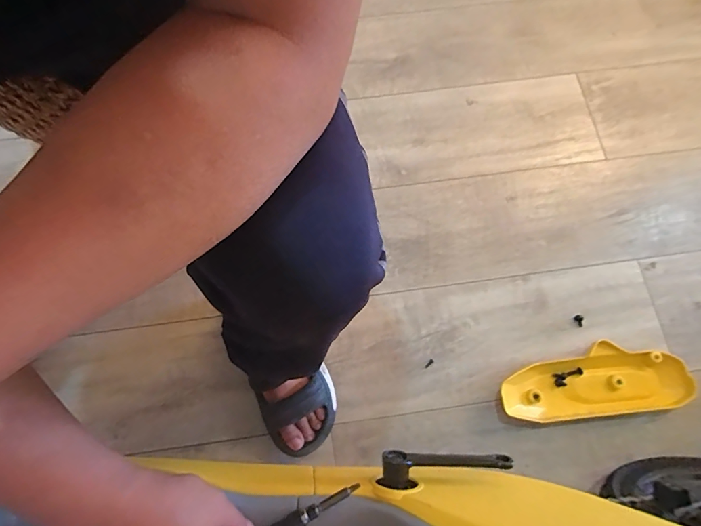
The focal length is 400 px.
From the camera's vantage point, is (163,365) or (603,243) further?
(603,243)

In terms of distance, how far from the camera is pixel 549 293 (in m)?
0.723

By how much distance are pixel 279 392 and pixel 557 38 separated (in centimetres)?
90.1

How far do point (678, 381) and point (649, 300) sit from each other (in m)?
0.137

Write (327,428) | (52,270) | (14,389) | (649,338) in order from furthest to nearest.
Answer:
(649,338)
(327,428)
(14,389)
(52,270)

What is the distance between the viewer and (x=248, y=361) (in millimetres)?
515

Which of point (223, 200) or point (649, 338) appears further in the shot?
point (649, 338)

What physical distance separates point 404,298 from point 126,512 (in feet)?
1.692

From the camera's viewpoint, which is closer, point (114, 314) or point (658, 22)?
point (114, 314)

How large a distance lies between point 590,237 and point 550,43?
430 mm

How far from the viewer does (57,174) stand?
13.8 cm

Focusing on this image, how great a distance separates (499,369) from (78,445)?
1.976 ft

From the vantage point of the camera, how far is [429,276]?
0.707 metres

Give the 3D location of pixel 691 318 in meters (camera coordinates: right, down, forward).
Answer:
(0.578, 0.094, 0.718)

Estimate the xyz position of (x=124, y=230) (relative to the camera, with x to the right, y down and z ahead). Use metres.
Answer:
(-0.086, -0.012, 0.145)

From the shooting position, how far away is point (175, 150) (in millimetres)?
144

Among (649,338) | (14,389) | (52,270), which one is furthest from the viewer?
(649,338)

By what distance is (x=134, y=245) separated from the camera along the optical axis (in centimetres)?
14.8

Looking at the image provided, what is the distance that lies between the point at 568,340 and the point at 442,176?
35.8 cm

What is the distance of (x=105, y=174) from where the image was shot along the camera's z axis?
140 millimetres

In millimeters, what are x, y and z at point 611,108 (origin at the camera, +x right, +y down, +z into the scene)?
(512, -306, 823)

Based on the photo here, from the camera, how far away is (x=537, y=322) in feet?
2.319

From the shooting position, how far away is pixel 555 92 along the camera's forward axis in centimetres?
83.0
